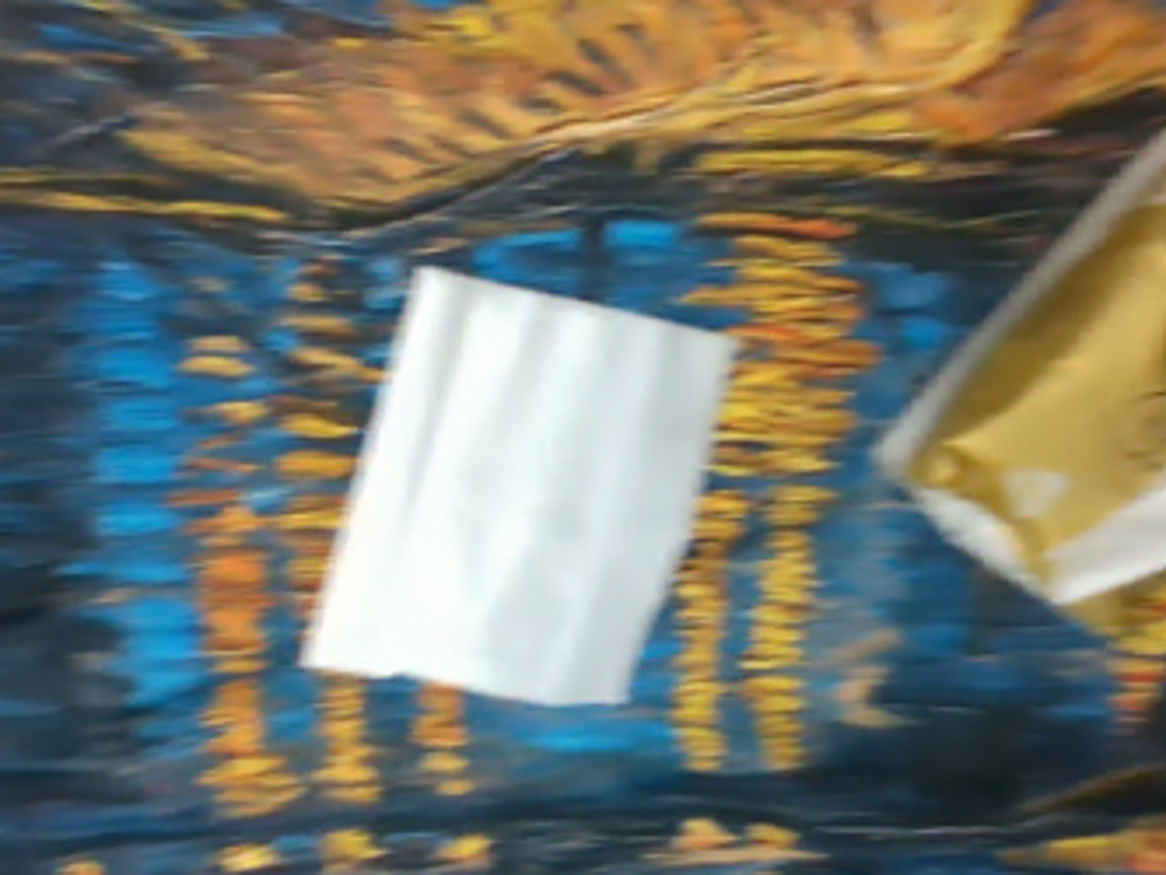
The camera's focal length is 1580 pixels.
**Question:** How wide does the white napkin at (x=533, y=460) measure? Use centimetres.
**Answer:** ~11.0 cm

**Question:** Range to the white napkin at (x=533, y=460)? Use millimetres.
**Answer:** ~502 mm

